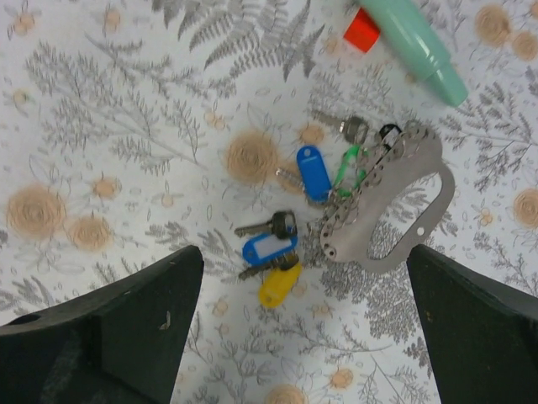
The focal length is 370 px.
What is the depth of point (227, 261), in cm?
30.8
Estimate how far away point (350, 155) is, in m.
0.321
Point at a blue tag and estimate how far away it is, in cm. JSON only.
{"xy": [309, 159], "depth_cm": 31.6}
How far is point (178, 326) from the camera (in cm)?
12.0
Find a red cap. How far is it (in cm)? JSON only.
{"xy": [361, 34], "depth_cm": 30.1}
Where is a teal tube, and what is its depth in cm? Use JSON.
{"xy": [411, 37], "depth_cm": 29.7}
